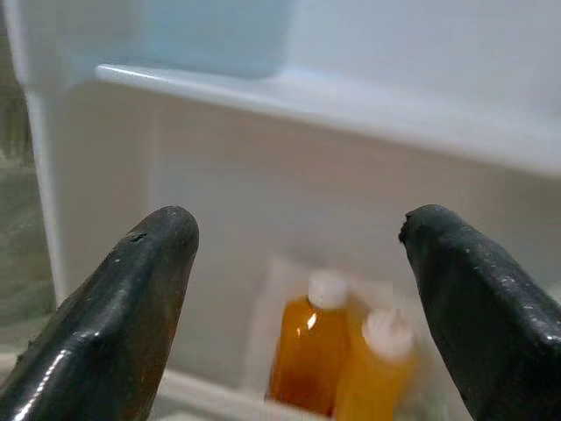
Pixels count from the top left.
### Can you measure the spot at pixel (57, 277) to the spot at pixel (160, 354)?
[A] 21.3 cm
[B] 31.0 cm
[A]

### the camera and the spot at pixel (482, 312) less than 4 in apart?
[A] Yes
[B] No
[A]

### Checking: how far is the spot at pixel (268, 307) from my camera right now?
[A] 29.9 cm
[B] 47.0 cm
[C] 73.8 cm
[A]

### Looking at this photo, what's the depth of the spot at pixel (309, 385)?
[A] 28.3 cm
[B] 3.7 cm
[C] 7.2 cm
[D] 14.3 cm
[A]

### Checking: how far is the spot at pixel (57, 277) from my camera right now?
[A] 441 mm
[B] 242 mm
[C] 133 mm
[B]

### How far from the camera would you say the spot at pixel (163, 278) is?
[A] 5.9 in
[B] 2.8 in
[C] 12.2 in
[B]

